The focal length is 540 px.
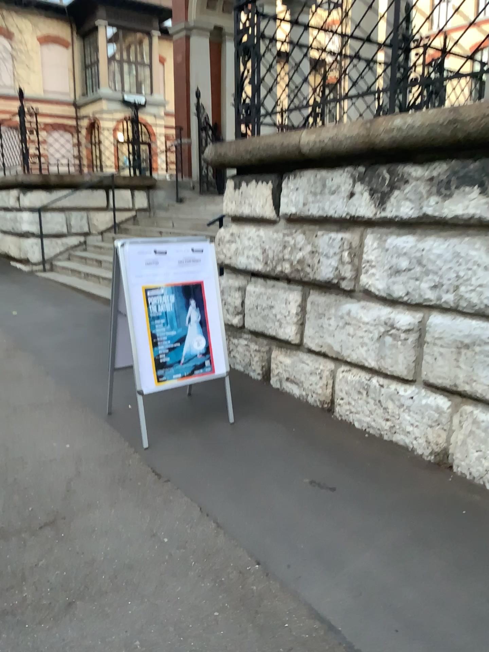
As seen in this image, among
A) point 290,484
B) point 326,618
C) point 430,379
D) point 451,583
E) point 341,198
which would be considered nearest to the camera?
point 326,618

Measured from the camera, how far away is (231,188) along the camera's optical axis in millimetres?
4496

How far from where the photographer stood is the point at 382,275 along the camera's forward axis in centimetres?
323

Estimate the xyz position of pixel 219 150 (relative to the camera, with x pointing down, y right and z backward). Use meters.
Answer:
(-1.29, -0.19, -4.16)

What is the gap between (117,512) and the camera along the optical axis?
8.20 feet

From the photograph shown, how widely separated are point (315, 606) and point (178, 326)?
1.77 metres

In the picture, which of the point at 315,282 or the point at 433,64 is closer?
the point at 433,64

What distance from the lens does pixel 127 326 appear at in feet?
10.3

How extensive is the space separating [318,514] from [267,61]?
317 cm

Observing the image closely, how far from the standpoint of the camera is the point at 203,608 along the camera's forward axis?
1.92 meters

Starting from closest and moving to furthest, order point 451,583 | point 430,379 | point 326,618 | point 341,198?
point 326,618 → point 451,583 → point 430,379 → point 341,198

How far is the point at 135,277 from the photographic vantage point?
3.12m

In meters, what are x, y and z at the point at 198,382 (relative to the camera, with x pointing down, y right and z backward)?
(0.42, -0.30, -3.58)

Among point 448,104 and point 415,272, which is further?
point 415,272

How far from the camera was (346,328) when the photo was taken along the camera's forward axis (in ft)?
11.4

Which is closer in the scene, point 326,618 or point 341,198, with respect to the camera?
point 326,618

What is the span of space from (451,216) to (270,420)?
1649 mm

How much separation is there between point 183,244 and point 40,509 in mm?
1650

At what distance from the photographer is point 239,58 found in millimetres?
4172

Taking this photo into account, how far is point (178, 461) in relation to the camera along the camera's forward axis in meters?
2.96

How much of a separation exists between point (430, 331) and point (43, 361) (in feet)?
9.94

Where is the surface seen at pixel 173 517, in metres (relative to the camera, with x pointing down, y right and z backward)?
(0.90, -0.32, -2.47)

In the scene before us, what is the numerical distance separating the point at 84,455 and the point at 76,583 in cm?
103
